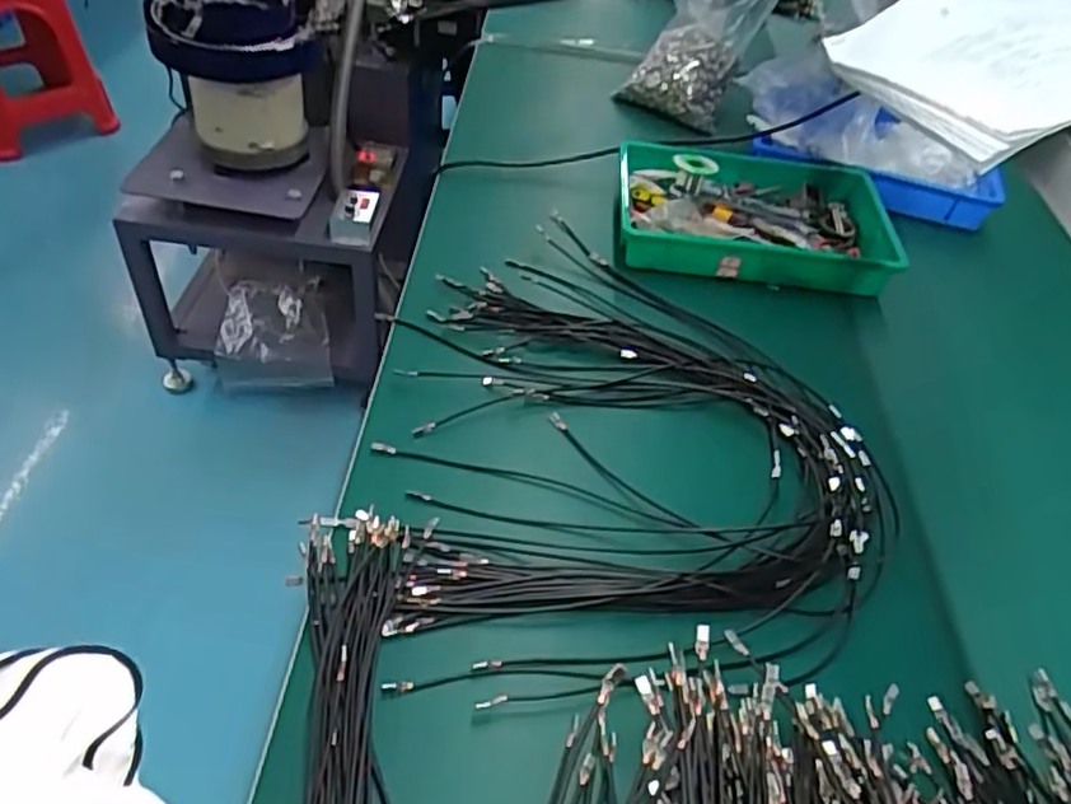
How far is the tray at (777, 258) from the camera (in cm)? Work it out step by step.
Edges: (617, 206), (900, 240)
Actual span ≈ 40.1 cm
Span in pixels = √((900 - 617)² + (240 - 206)²) = 285 px
Focal length ≈ 800 px
Depth = focal length · actual span / span in pixels = 800 · 40.1 / 285 = 112.6 cm
